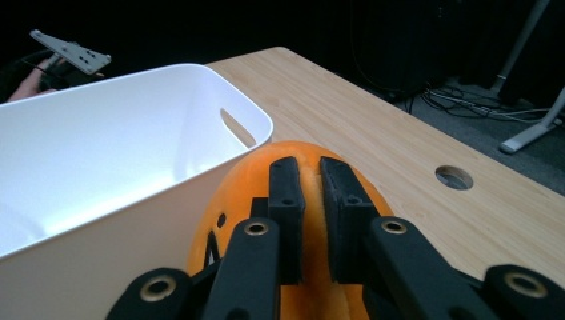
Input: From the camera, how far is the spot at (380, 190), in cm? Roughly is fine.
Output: Close to 38 cm.
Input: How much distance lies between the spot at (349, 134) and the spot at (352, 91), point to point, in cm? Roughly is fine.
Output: The distance is about 15 cm.
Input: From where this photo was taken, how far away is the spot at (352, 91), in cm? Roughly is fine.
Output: It's 58 cm away.
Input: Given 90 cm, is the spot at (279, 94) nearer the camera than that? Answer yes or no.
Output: yes
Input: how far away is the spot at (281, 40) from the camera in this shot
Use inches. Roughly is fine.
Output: 64 in, roughly.
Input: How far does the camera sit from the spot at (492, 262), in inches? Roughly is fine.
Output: About 12 in from the camera.
